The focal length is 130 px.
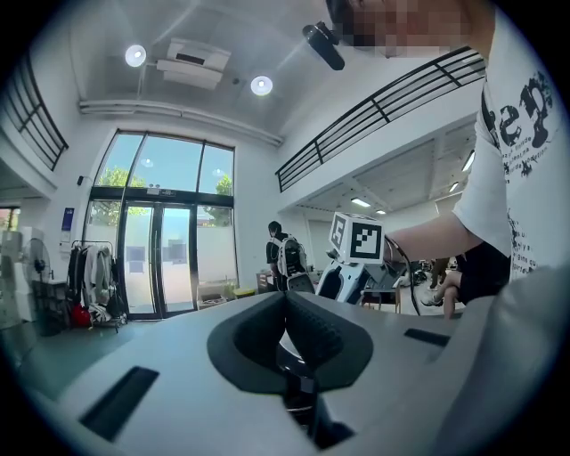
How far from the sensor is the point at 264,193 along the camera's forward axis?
4.524 metres

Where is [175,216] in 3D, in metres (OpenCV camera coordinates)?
(-2.898, -0.293, 2.974)

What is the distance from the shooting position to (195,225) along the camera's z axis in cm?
323.3

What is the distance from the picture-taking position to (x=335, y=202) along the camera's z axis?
4.948 metres

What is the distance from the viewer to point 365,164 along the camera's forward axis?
7.936 ft

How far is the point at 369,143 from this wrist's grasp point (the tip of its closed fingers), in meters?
3.365

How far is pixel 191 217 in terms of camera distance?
10.509ft

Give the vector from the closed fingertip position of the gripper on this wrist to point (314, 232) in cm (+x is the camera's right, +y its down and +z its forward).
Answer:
(125.2, 16.1, 557.6)

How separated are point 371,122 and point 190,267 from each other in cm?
563.7

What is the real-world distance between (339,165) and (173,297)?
17.037ft

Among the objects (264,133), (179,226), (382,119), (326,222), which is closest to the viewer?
(382,119)

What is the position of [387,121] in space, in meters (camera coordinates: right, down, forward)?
(2.146, -2.237, 1.960)

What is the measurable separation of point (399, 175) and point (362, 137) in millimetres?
1903

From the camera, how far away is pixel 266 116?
451.3 cm

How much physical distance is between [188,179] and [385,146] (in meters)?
5.023

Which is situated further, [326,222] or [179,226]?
[326,222]

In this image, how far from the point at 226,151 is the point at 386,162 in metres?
5.072

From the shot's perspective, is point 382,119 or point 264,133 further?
point 264,133

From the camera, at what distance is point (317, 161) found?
3619 millimetres

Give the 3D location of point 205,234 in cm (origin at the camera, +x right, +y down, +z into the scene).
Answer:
(-219.4, 18.5, 335.7)

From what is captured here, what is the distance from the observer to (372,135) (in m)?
2.216

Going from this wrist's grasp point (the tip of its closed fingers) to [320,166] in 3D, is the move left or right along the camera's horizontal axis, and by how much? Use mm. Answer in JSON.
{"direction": "right", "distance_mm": 924}

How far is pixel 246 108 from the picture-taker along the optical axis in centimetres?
403.2

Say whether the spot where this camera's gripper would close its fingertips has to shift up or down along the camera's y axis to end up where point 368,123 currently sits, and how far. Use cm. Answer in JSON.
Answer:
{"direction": "up", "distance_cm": 251.5}

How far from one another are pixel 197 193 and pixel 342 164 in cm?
393.1

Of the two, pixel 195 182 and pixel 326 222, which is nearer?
pixel 195 182

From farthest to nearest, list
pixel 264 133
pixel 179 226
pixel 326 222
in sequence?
1. pixel 326 222
2. pixel 264 133
3. pixel 179 226
